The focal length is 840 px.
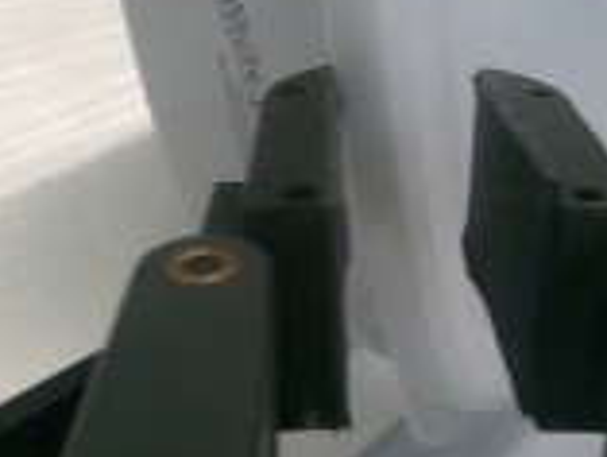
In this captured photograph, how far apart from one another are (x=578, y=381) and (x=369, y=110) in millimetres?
53

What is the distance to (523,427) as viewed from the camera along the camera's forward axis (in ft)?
1.351

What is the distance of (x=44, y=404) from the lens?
7.0cm

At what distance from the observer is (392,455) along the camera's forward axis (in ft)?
1.265

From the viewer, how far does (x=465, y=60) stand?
14.1cm

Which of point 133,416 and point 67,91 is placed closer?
point 133,416

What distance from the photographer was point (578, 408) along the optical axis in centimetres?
8.7

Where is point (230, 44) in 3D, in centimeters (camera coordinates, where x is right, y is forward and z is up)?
(-1.4, 16.7, 3.7)

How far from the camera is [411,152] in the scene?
125mm

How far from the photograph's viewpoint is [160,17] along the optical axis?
7.14 inches

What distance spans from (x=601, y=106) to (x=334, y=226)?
11.6cm

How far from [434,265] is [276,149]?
0.164ft

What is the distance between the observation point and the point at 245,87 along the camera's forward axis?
0.169 m

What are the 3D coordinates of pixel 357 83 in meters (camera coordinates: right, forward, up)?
(0.008, 0.122, 0.021)

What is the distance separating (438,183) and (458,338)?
2.8 centimetres

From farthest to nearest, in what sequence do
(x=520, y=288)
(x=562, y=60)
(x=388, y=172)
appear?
(x=562, y=60) → (x=388, y=172) → (x=520, y=288)

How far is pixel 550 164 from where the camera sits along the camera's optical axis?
86 mm

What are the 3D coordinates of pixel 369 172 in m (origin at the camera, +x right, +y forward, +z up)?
(0.010, 0.128, 0.009)

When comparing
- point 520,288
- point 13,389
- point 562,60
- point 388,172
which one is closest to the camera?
point 520,288

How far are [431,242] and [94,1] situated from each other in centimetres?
40.5

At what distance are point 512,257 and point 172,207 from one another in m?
0.336

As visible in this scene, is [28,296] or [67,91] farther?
[67,91]

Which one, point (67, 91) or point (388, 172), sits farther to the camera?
point (67, 91)
